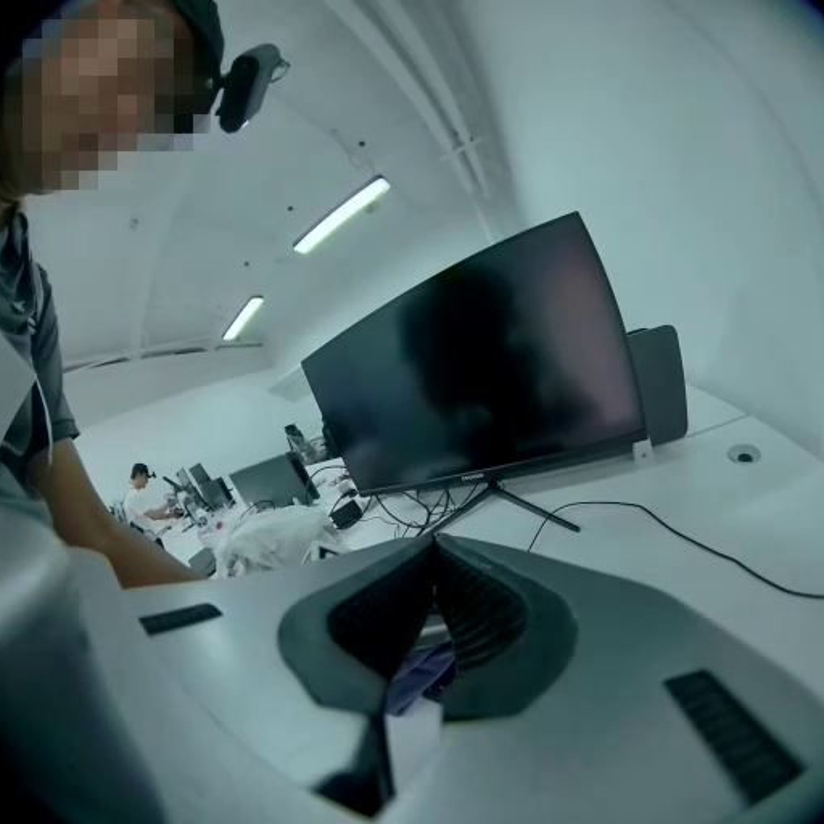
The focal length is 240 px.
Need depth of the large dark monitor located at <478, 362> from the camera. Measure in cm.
About 38.9 cm
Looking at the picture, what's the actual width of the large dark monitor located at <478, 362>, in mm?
About 374 mm
